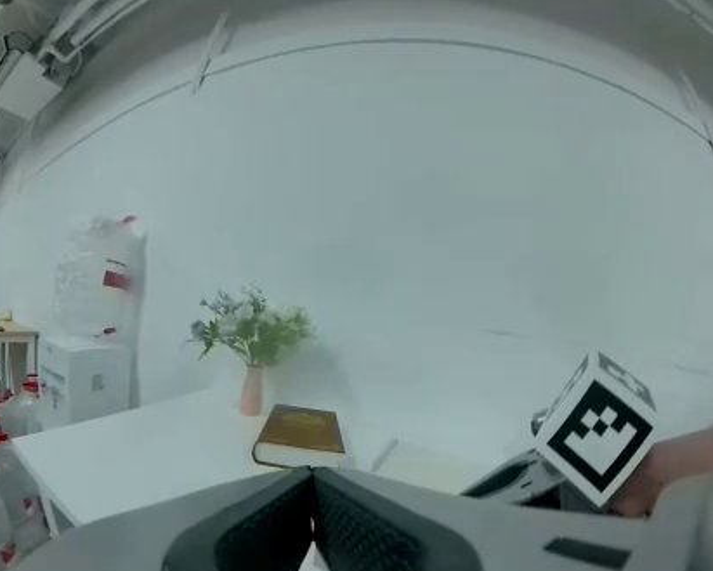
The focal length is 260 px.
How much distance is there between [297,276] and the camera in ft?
2.54

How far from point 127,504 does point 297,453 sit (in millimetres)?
276

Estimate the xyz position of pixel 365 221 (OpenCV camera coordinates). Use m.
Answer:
(0.027, -0.188, 0.778)

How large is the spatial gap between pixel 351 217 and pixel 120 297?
0.94 metres

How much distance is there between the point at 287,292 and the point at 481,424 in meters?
0.67

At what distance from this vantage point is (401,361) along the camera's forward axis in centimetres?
69.1

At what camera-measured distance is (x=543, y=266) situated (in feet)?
2.27

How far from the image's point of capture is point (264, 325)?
23.27 inches

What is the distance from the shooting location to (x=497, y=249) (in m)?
0.71

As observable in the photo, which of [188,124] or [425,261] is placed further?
[188,124]

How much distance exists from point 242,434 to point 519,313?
0.76 m

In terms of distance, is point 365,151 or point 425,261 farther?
point 365,151

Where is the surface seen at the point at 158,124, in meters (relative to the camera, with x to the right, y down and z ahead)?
(-0.939, -0.872, 1.034)

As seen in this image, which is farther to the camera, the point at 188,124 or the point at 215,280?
the point at 188,124

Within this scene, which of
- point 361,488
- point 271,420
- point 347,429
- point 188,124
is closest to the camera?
point 361,488

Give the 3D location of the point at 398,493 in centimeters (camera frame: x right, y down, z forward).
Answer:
(1.7, 6.9, 7.2)

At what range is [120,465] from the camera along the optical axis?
0.784ft

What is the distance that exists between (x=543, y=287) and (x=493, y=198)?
0.28m

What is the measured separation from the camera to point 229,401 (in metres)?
0.66

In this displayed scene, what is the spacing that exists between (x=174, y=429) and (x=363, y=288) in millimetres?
591

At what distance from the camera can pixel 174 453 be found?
325 mm

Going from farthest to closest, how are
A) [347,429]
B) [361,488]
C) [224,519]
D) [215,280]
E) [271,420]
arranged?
[215,280] > [347,429] > [271,420] > [361,488] > [224,519]

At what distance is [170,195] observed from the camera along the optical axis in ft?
3.02
